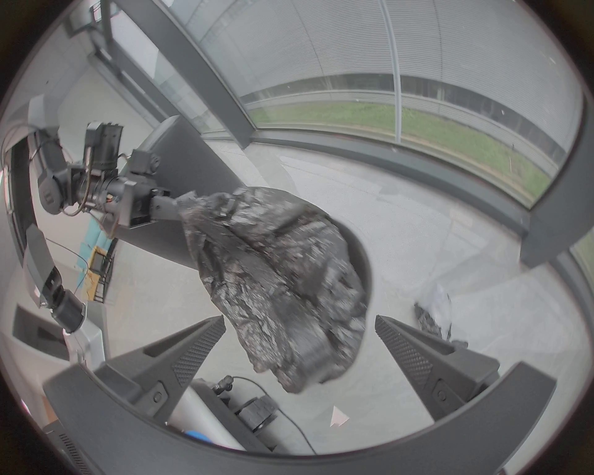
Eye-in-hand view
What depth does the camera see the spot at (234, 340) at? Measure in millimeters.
Around 478 mm.
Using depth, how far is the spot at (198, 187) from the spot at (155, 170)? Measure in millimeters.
I get 94 mm.
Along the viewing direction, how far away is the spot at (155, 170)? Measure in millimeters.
I'd estimate 206 mm.
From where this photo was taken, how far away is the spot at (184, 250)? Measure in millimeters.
I'd estimate 335 mm.
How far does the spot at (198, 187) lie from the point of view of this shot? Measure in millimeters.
About 289 mm.
